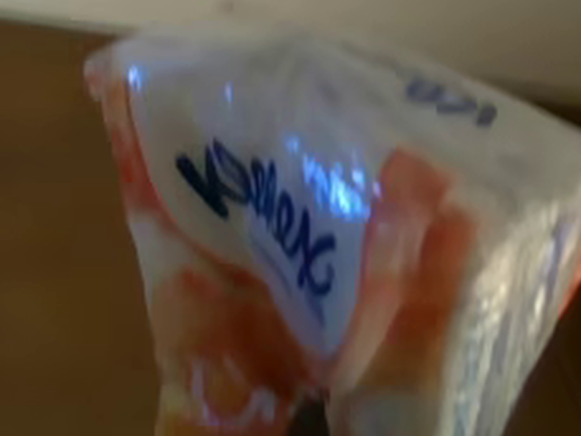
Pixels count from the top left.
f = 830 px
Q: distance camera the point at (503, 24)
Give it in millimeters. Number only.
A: 492
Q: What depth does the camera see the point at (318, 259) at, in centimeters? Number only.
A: 8.1
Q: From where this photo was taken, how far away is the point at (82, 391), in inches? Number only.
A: 13.5
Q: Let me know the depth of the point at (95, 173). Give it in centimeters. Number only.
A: 37.5
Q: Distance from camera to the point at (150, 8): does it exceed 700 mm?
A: No
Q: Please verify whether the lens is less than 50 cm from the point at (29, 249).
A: Yes
